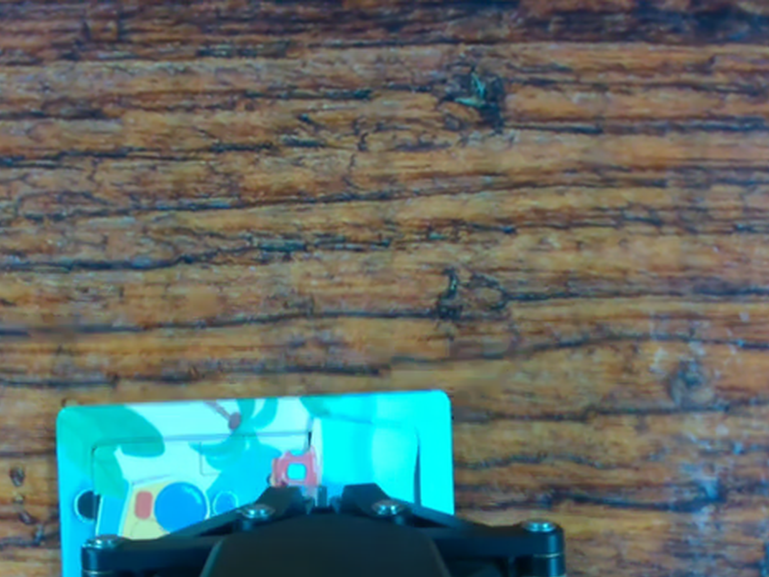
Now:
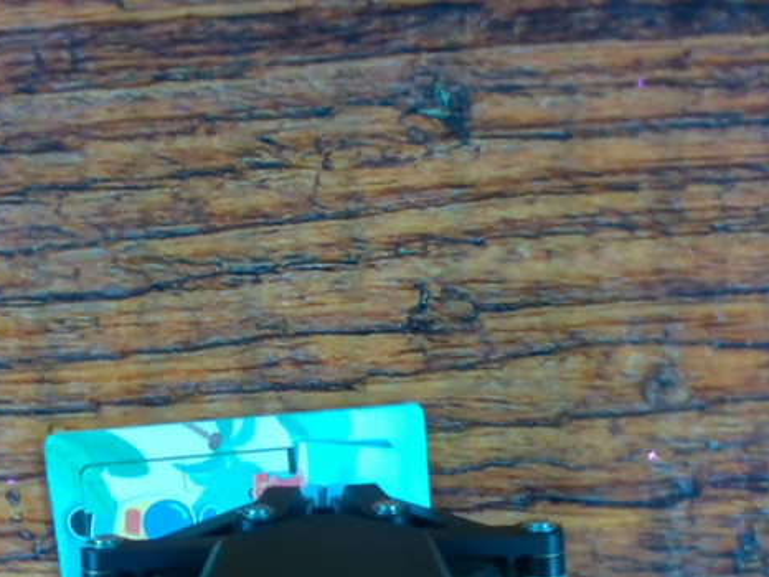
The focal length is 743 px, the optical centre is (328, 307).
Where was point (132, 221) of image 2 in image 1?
[166, 192]
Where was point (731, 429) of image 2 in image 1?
[756, 432]
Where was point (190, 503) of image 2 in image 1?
[205, 487]
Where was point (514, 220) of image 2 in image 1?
[544, 210]
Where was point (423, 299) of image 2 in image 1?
[452, 284]
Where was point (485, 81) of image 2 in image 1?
[520, 74]
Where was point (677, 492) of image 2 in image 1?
[702, 495]
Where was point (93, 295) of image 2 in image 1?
[120, 265]
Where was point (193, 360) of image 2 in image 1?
[217, 336]
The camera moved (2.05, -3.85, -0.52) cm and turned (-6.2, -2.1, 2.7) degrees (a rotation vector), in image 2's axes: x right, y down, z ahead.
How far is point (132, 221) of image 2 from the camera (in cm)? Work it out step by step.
Match in image 1: (166, 192)
Lens distortion: small
Corrected for the turn = (166, 192) rotated by (6.2, 2.1, -2.7) degrees = (184, 116)
Parallax in y = 116 − 221 = -105 px
Pixels from centre = 116 − 307 = -191 px
Depth = (focal length × move down − pixels from centre × move ahead) ÷ parallax = (743 × (-3.85) − (-191) × (-0.52)) ÷ (-105) = (-2860.55 − 99.32) ÷ (-105) = -2959.87 ÷ (-105) = 28.2 cm
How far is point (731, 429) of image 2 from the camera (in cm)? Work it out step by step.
Match in image 1: (756, 432)
Lens distortion: small
Corrected for the turn = (756, 432) rotated by (6.2, 2.1, -2.7) degrees = (792, 331)
Parallax in y = 331 − 429 = -98 px
Pixels from centre = 331 − 307 = 24 px
Depth = (focal length × move down − pixels from centre × move ahead) ÷ parallax = (743 × (-3.85) − 24 × (-0.52)) ÷ (-98) = (-2860.55 − (-12.48)) ÷ (-98) = -2848.07 ÷ (-98) = 29.1 cm
